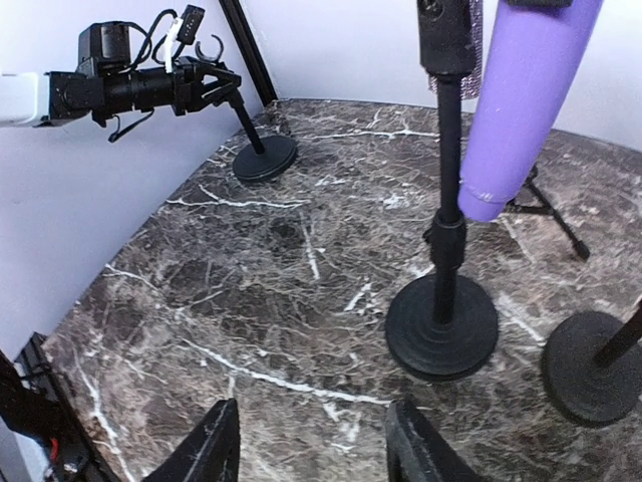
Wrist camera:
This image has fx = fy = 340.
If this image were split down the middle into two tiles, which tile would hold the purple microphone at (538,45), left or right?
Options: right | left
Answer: right
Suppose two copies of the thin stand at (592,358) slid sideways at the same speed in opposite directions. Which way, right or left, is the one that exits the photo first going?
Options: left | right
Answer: right
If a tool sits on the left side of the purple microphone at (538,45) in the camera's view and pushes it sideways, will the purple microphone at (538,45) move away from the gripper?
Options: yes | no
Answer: yes
